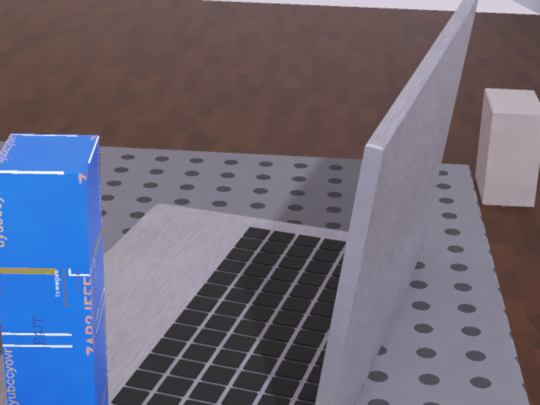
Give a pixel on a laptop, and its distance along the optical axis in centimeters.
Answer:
[278, 279], 75.3 centimeters

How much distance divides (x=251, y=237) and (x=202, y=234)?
37mm

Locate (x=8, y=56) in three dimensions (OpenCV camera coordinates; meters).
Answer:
(-0.969, -0.542, 4.155)

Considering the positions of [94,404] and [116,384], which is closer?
[94,404]

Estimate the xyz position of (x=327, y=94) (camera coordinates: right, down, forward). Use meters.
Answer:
(0.198, -0.371, 3.840)

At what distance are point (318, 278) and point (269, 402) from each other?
6.00 inches

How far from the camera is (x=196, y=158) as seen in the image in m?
0.989

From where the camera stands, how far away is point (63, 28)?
4.540m

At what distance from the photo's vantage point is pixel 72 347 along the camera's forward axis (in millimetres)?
494

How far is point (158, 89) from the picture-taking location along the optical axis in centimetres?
384.1

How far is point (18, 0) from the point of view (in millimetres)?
4952

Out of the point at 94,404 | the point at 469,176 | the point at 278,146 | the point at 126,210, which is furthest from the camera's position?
the point at 278,146

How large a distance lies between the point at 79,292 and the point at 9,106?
325.4cm

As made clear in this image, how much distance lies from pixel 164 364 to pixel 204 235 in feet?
0.585

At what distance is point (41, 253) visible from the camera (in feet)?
1.561

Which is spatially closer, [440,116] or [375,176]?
[375,176]

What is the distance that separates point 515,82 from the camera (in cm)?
402.4

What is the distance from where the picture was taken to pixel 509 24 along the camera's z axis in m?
4.799
